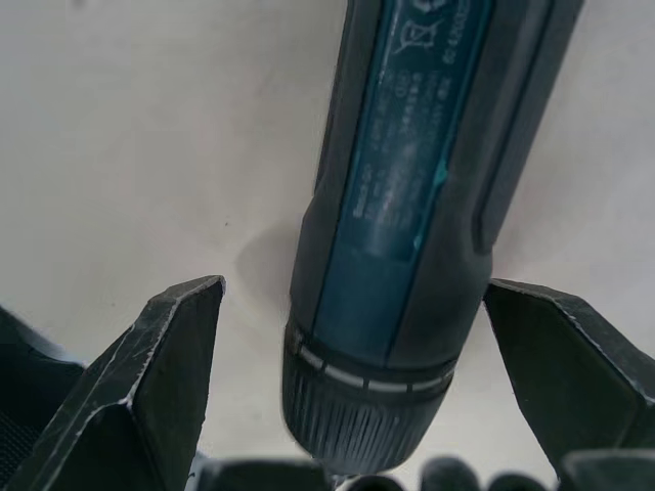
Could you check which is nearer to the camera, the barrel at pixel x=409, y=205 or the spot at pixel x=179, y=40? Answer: The barrel at pixel x=409, y=205 is nearer the lens.
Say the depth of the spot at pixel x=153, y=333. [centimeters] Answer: Its depth is about 6.8 cm.
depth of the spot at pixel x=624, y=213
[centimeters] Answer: Its depth is about 8.7 cm.
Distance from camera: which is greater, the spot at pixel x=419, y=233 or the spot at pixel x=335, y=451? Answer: The spot at pixel x=335, y=451, I'd say.
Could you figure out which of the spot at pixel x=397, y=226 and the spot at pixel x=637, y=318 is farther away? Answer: It would be the spot at pixel x=637, y=318.
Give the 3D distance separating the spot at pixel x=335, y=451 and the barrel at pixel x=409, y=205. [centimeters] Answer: roughly 5.7 cm
